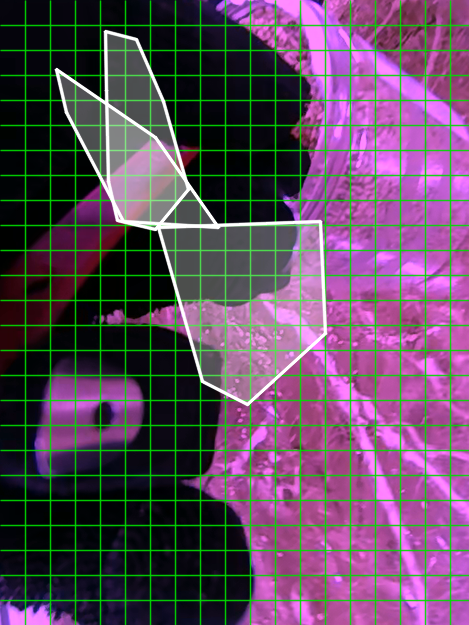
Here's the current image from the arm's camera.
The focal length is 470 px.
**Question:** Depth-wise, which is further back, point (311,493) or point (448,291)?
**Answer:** Probably point (311,493).

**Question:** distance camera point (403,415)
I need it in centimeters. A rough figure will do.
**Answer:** Its depth is about 19 centimeters.

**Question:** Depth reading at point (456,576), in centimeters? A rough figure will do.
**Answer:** 18 centimeters.

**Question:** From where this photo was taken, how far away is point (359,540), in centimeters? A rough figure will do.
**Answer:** Maybe 21 centimeters.

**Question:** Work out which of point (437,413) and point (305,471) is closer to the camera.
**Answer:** Should be point (437,413).

